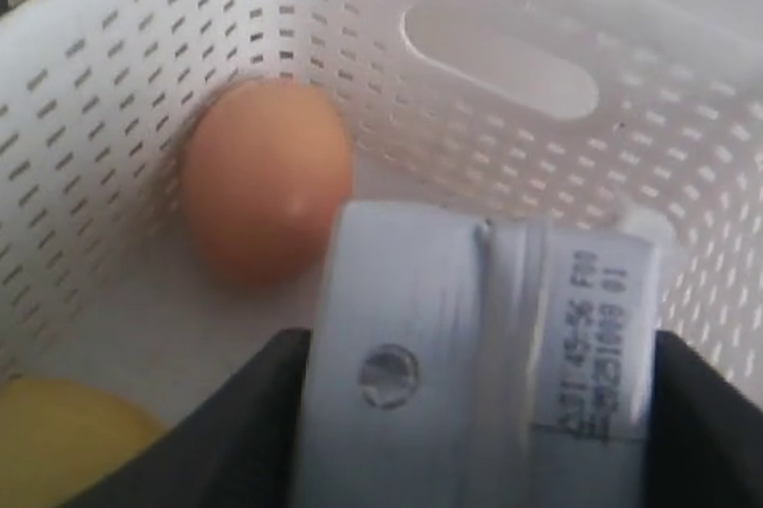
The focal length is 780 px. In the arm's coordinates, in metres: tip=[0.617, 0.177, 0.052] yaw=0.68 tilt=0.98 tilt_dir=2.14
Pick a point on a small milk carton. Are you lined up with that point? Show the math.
Small milk carton: at (445, 456)
Going straight down, the gripper lands at: (481, 387)
Offset right in the image ≈ -0.009 m
Offset up in the image ≈ -0.016 m
Image right, in the arm's axes = (cos(yaw), sin(yaw)) = (cos(0.68), sin(0.68)) = (0.778, 0.629)
Image up, in the arm's axes = (-sin(yaw), cos(yaw)) = (-0.629, 0.778)
Move = offset right × image right + offset up × image up = -0.009 × (0.778, 0.629) + (-0.016) × (-0.629, 0.778) = (0.003, -0.018) m
Goal = tip + move = (0.617, 0.177) + (0.003, -0.018) = (0.620, 0.159) m
Length of the move = √(0.003² + (-0.018)²) = 0.018 m
Lined up (within 0.02 m)? 0.018 < 0.02, so yes
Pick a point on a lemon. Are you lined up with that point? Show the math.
Lemon: at (45, 456)
Going straight down, the gripper lands at: (481, 387)
Offset right in the image ≈ -0.066 m
Offset up in the image ≈ -0.006 m
Image right, in the arm's axes = (cos(yaw), sin(yaw)) = (cos(0.68), sin(0.68)) = (0.778, 0.629)
Image up, in the arm's axes = (-sin(yaw), cos(yaw)) = (-0.629, 0.778)
Move = offset right × image right + offset up × image up = -0.066 × (0.778, 0.629) + (-0.006) × (-0.629, 0.778) = (-0.048, -0.046) m
Goal = tip + move = (0.617, 0.177) + (-0.048, -0.046) = (0.569, 0.131) m
Length of the move = √((-0.048)² + (-0.046)²) = 0.066 m
Lined up (within 0.02 m)? 0.066 ≥ 0.02, so no
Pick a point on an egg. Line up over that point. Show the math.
Egg: at (265, 180)
Going straight down, the gripper lands at: (481, 387)
Offset right in the image ≈ -0.043 m
Offset up in the image ≈ 0.066 m
Image right, in the arm's axes = (cos(yaw), sin(yaw)) = (cos(0.68), sin(0.68)) = (0.778, 0.629)
Image up, in the arm's axes = (-sin(yaw), cos(yaw)) = (-0.629, 0.778)
Move = offset right × image right + offset up × image up = -0.043 × (0.778, 0.629) + 0.066 × (-0.629, 0.778) = (-0.075, 0.024) m
Goal = tip + move = (0.617, 0.177) + (-0.075, 0.024) = (0.542, 0.201) m
Length of the move = √((-0.075)² + 0.024²) = 0.079 m
Lined up already (within 0.02 m)? 0.079 ≥ 0.02, so no
